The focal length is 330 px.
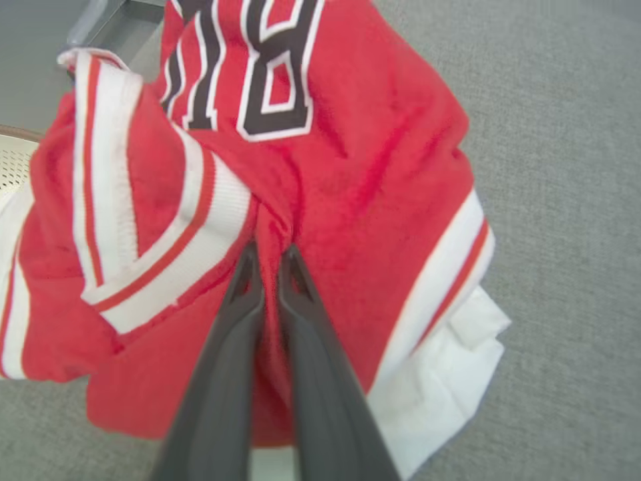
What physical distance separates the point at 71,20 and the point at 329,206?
35.78 inches

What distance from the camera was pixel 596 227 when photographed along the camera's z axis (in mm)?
147

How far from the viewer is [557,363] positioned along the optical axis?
0.13m

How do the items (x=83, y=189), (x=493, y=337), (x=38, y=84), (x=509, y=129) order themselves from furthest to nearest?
(x=38, y=84), (x=509, y=129), (x=493, y=337), (x=83, y=189)

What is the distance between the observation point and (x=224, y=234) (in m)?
0.10

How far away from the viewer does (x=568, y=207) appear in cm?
14.9

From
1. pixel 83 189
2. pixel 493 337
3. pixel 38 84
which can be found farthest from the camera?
pixel 38 84

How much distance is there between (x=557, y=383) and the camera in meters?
0.13

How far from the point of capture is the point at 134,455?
0.11 m

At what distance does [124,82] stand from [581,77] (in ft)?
0.73

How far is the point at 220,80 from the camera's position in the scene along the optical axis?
104mm

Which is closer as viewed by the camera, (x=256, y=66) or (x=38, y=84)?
(x=256, y=66)

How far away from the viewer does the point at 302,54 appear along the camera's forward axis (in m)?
0.10

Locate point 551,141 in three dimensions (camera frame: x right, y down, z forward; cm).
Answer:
(10.8, -4.6, 16.2)

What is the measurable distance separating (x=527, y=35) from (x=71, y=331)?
0.890 feet

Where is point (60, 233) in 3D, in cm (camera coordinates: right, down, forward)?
(-9.9, -0.2, 11.1)

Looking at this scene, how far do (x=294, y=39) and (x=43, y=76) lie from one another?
79.7cm

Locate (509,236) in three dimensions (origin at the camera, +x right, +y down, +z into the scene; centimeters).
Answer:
(7.7, -0.2, 14.2)

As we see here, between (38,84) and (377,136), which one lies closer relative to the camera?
(377,136)

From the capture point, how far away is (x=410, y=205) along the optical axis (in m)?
0.10

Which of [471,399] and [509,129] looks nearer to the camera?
[471,399]

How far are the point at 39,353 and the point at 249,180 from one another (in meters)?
0.10

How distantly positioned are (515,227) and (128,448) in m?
0.17
